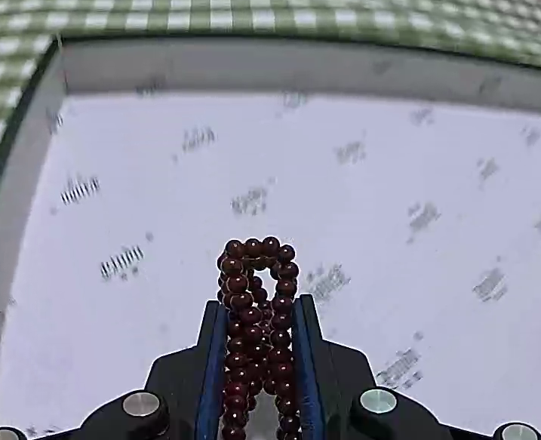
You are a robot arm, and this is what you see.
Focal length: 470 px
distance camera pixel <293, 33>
8.7 inches
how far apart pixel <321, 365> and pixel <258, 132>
5.9 inches
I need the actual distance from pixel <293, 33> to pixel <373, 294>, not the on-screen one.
5.3 inches
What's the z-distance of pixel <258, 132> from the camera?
8.7 inches
